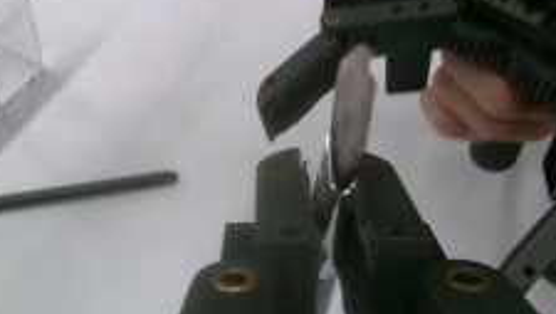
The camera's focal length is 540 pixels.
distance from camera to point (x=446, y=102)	0.238 metres.
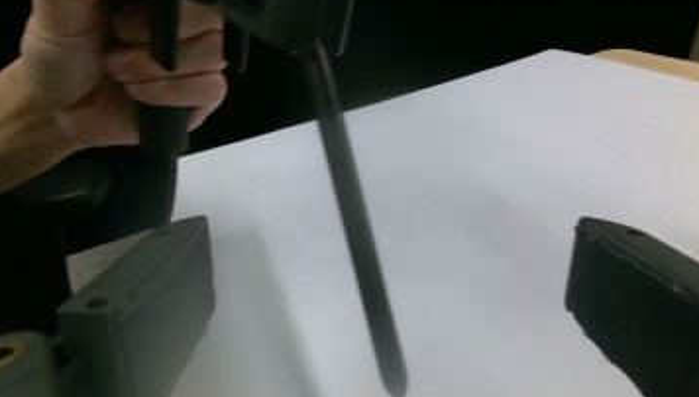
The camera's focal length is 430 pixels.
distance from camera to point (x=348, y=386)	0.201 metres.
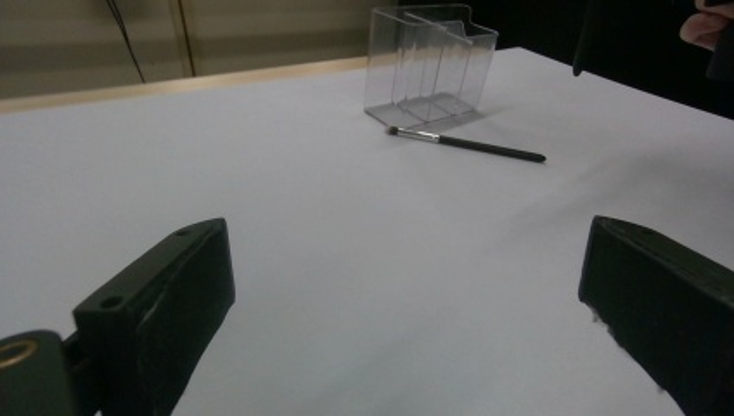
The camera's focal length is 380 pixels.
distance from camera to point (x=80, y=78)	1.192 metres.
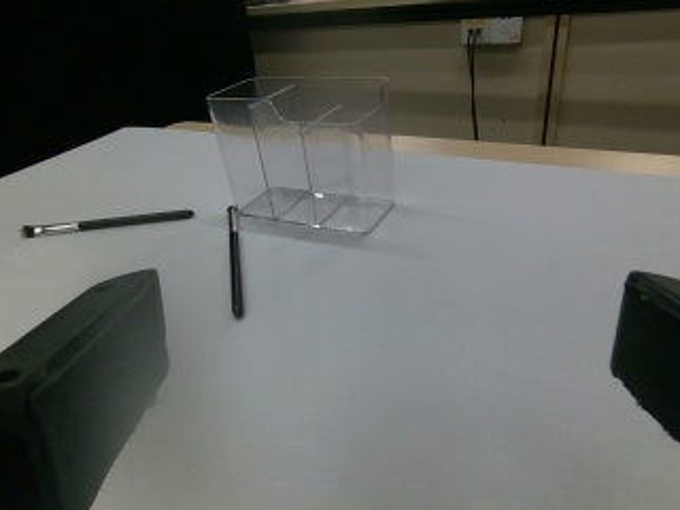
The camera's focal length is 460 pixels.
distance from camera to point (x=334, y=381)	0.228 metres.
